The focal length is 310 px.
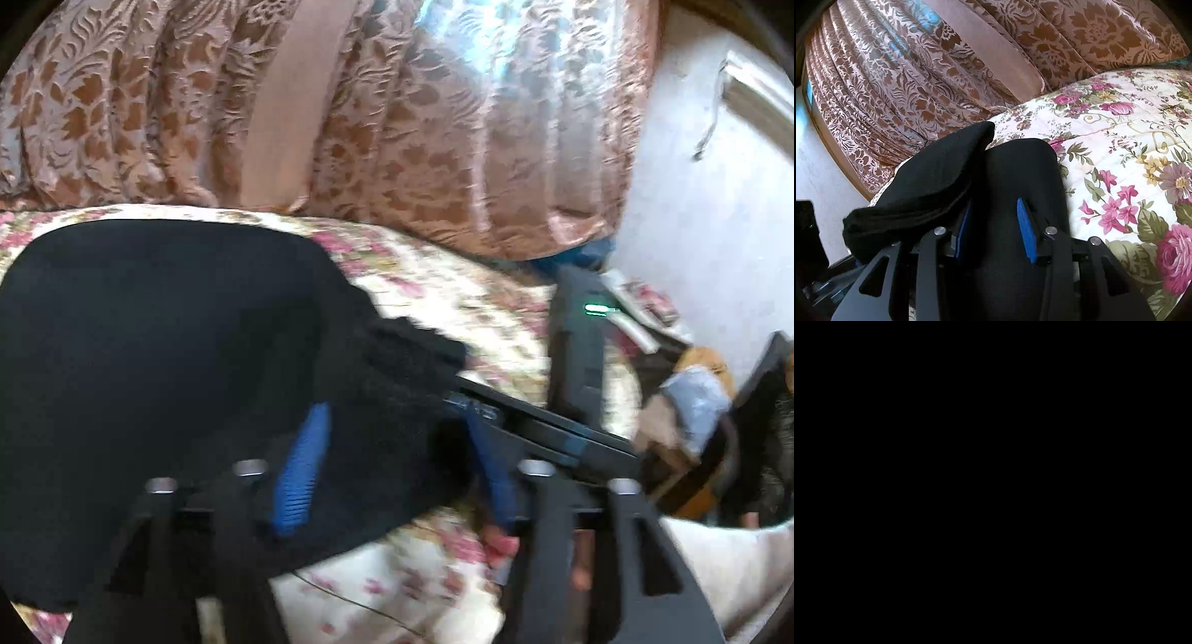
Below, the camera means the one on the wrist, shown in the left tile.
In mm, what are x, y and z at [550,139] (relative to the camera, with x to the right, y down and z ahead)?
(298, -356, 480)

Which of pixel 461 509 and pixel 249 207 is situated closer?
pixel 461 509

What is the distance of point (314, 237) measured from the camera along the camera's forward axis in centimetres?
44.7

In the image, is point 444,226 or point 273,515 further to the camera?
point 444,226

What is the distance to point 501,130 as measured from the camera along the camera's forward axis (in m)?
0.496

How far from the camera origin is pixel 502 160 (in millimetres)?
534

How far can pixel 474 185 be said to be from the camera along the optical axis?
1.854 feet

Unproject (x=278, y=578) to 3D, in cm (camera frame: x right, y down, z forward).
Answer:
(-5.3, 11.3, 9.6)

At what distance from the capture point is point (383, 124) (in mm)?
475

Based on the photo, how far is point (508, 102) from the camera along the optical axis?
0.459 metres

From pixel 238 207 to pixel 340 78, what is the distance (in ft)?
0.890

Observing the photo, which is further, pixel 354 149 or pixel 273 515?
pixel 354 149

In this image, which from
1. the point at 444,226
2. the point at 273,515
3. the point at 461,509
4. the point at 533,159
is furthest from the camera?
the point at 444,226

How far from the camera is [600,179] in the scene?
652 mm

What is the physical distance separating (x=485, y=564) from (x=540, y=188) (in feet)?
2.054

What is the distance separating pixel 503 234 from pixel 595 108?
1.456ft

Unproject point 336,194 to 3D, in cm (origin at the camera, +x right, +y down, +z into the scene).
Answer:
(-11.6, -25.0, 56.6)

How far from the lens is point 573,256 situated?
872 millimetres

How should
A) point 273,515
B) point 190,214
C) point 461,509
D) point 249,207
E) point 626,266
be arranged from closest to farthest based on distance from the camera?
point 273,515
point 461,509
point 190,214
point 249,207
point 626,266

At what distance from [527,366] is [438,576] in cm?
32.3

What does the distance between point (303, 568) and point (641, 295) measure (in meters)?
1.063

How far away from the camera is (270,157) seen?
40.7 cm

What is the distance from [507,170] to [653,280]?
110.7cm
